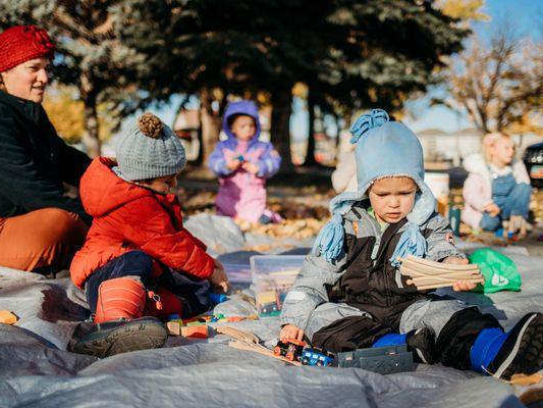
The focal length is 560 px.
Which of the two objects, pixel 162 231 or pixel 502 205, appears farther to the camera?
pixel 502 205

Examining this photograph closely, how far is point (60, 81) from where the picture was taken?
28.3 feet

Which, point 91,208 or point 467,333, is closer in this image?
point 467,333

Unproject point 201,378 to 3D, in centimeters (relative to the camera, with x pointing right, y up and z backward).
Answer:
(-22, -54, -172)

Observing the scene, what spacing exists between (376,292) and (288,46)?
8722 millimetres

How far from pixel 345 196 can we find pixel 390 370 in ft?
2.67

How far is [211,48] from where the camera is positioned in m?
9.90

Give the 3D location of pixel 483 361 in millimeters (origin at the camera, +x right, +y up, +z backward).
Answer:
(730, -542, -1917)

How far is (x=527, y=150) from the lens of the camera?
840 cm

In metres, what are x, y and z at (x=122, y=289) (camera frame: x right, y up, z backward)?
(-0.62, -0.36, -2.37)

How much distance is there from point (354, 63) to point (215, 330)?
9.63 meters

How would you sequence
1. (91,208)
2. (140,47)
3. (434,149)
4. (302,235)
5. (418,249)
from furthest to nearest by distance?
(434,149) → (140,47) → (302,235) → (91,208) → (418,249)

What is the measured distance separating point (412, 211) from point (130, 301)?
1.25m

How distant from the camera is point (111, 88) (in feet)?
31.6

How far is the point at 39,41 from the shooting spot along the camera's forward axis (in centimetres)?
351

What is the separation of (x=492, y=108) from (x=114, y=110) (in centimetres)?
2759

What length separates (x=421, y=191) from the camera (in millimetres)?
2441

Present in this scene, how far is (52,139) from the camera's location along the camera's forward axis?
12.3 feet

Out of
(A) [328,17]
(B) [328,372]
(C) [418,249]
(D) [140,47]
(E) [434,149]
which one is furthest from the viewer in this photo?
(E) [434,149]

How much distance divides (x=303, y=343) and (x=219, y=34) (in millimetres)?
8824

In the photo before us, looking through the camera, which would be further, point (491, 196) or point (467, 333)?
point (491, 196)

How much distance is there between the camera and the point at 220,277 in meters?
3.15

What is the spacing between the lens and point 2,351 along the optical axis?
1.98 metres
